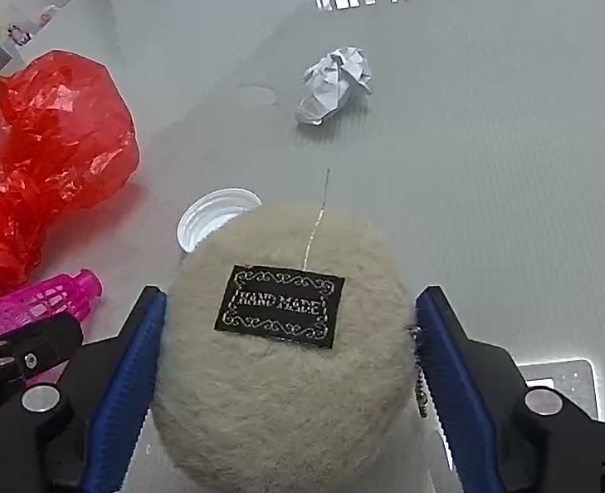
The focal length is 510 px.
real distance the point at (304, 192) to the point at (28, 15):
166.8 centimeters
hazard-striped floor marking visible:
0
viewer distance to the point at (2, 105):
22.7 centimeters
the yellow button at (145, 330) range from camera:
no yellow button visible
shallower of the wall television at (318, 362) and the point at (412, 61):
wall television not found
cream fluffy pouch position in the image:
(280, 357)
